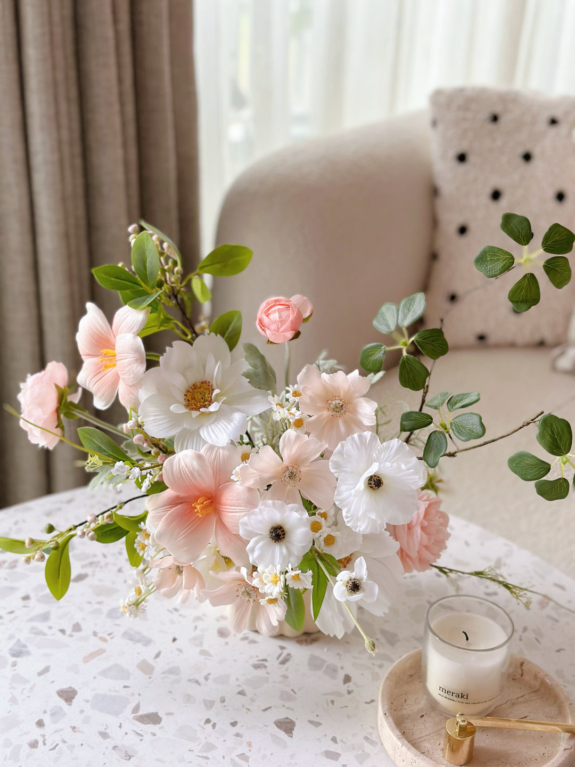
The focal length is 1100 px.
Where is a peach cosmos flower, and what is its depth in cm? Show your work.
Pixel: (201, 505)
Endpoints: (188, 563), (212, 445)
Span in the image = √((212 − 188)² + (563 − 445)²) = 120 px
Real span ≈ 9.1 cm
Distance = focal length × real span / span in the image = 1100 × 9.1 / 120 = 83.4 cm
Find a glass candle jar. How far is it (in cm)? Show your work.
Pixel: (466, 654)
Endpoints: (463, 712), (468, 596)
Span in the image = √((468 − 463)² + (712 − 596)²) = 116 px
Real span ≈ 9.3 cm
Distance = focal length × real span / span in the image = 1100 × 9.3 / 116 = 88.2 cm
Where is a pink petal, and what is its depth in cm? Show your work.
Pixel: (93, 333)
Endpoints: (93, 356), (94, 303)
Span in the image = √((94 − 93)² + (356 − 303)²) = 53 px
Real span ≈ 4.2 cm
Distance = focal length × real span / span in the image = 1100 × 4.2 / 53 = 87.2 cm
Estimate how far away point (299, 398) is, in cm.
82.7
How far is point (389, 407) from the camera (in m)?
0.924
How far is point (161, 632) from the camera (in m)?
1.003
